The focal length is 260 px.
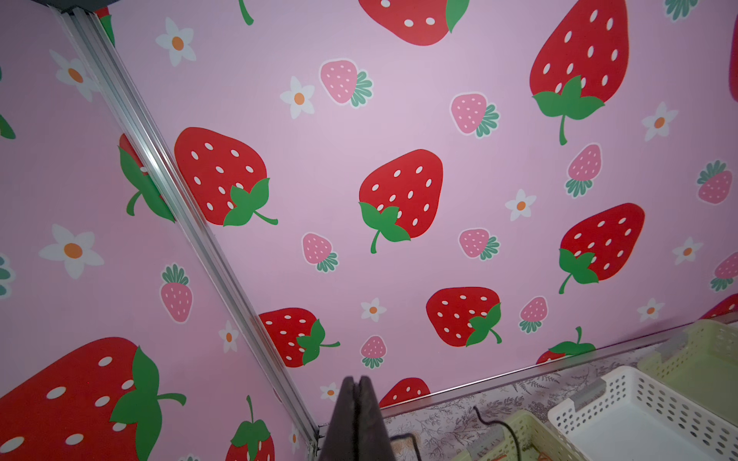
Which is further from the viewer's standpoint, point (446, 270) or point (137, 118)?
point (446, 270)

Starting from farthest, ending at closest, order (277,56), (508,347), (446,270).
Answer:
1. (508,347)
2. (446,270)
3. (277,56)

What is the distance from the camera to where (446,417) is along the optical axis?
0.630 metres

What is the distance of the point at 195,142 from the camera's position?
1.593 feet

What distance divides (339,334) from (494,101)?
0.575m

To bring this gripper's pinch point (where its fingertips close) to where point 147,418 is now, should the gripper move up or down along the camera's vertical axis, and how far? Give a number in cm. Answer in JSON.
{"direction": "down", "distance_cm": 17.2}

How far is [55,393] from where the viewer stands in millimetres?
266

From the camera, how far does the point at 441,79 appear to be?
18.13 inches

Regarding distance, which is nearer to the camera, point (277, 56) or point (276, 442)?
point (277, 56)

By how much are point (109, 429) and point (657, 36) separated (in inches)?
38.35

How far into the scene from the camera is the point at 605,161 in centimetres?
51.3

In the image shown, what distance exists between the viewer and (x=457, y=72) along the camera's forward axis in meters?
0.457

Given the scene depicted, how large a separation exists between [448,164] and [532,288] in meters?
0.356

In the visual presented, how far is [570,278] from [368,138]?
0.559 meters

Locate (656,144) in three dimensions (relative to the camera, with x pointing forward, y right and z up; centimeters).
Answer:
(50.2, 58.3, 17.8)

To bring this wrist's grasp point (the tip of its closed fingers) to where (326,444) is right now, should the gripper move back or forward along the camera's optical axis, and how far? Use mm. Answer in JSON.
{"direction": "back", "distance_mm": 30}

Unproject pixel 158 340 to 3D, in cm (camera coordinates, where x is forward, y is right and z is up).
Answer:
(39.4, -30.4, -14.1)

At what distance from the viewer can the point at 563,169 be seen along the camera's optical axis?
0.518m

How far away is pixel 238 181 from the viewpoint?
1.683 ft

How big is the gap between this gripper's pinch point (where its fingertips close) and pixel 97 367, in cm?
38.8

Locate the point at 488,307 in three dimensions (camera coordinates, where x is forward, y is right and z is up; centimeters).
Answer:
(62.8, 32.0, -15.0)

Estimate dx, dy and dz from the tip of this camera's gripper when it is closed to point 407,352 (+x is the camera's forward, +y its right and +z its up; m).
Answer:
(0.576, 0.130, -0.218)

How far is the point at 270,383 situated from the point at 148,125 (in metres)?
0.576

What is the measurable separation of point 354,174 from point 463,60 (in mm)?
266

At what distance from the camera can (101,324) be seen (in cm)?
32.6

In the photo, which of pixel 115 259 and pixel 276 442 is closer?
pixel 115 259

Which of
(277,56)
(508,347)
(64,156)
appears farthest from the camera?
(508,347)
